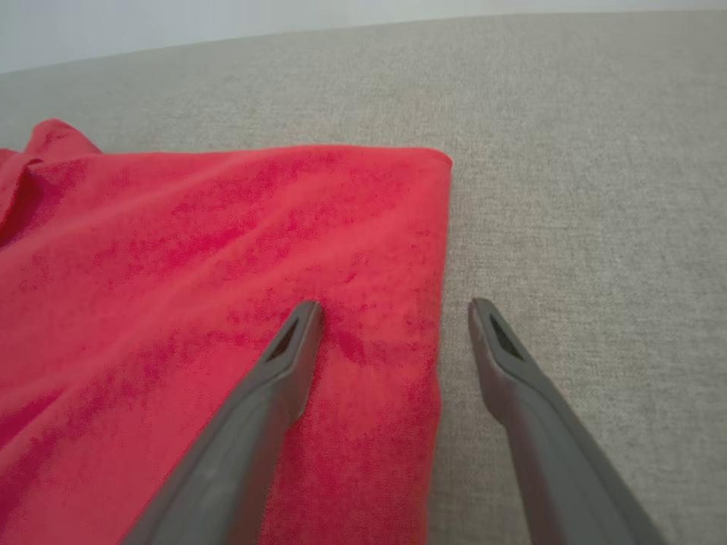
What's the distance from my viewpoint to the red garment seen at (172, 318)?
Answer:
The red garment seen at (172, 318) sits about 121 mm away.
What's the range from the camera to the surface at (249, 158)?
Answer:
Somewhere near 150 mm.
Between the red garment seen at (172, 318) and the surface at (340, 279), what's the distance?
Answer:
I get 53 mm.
